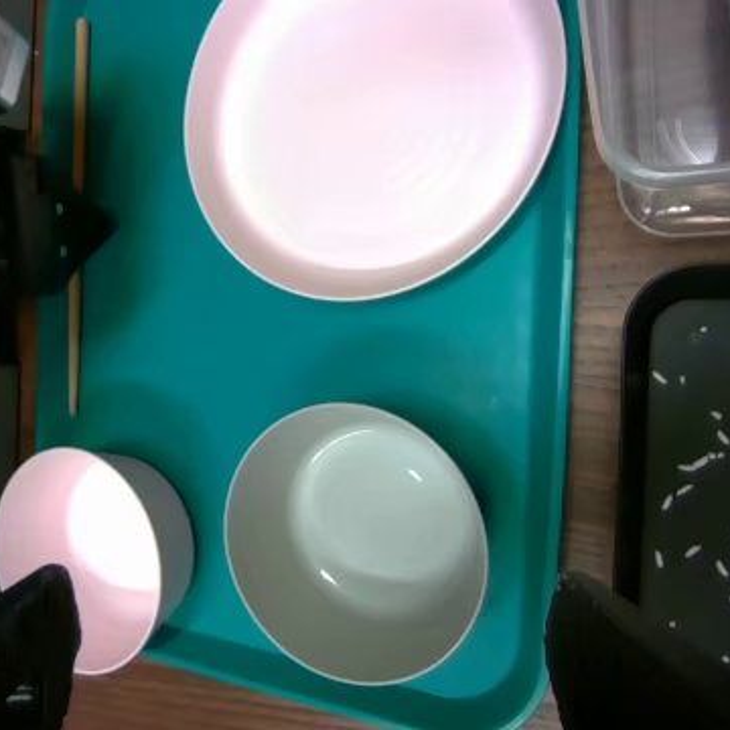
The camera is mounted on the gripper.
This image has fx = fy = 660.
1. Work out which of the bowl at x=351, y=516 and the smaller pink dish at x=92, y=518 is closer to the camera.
The bowl.
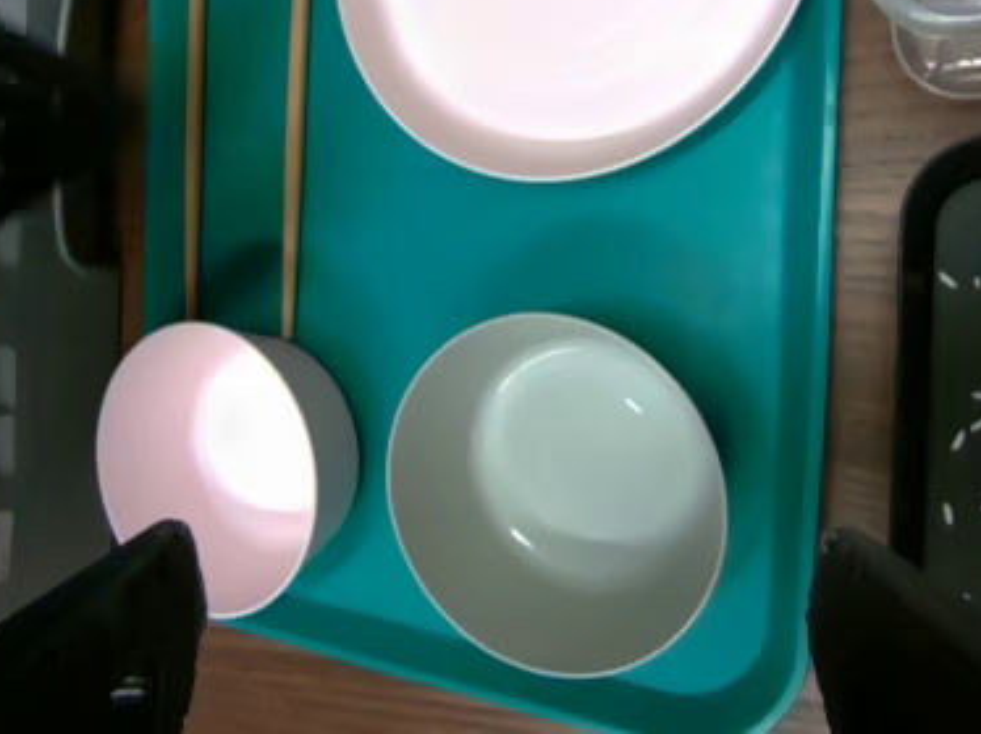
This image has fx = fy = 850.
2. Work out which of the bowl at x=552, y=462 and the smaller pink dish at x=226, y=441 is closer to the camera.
The bowl.
